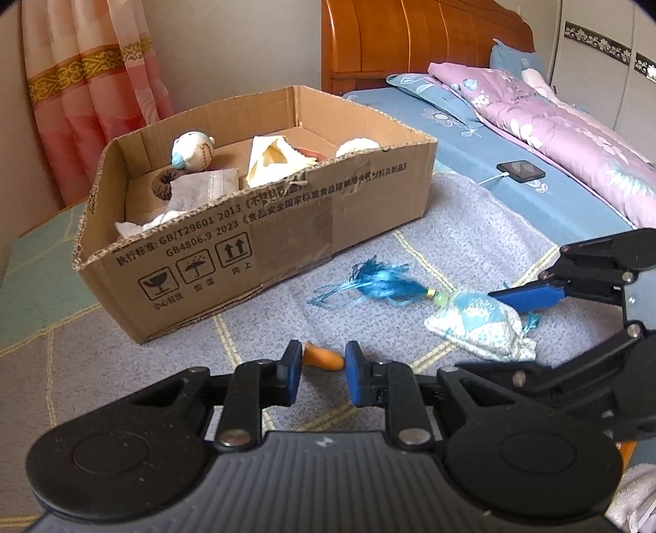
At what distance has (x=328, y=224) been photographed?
19.7 centimetres

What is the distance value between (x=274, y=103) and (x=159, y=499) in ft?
1.356

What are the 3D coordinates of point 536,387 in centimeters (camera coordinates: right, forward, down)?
(9.3, 10.4, 4.9)

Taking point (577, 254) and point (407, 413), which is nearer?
point (407, 413)

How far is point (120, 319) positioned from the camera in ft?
0.497

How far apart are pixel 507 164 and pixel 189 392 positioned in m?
0.777

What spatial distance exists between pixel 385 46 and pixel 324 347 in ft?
3.949

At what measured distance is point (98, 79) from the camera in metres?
0.400

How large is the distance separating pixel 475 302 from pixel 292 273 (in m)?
0.123

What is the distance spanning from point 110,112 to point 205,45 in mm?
529

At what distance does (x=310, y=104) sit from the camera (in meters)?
0.340

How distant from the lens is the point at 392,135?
24.3 centimetres

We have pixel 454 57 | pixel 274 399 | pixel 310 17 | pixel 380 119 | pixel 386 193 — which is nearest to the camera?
pixel 274 399

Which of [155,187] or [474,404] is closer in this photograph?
[474,404]

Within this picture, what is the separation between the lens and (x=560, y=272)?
14.9 centimetres

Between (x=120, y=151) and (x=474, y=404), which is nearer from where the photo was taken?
(x=474, y=404)

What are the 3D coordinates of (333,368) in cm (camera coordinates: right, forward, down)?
(0.5, 16.3, 5.1)

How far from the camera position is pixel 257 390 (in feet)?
0.272

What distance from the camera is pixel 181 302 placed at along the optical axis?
0.564 feet

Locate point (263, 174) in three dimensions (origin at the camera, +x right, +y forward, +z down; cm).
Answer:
(-4.8, 22.9, -8.0)

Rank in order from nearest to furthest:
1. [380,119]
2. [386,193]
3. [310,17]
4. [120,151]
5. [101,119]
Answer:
[386,193] < [380,119] < [120,151] < [101,119] < [310,17]

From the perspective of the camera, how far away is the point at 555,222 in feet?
1.605

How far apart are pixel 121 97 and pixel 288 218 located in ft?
2.044
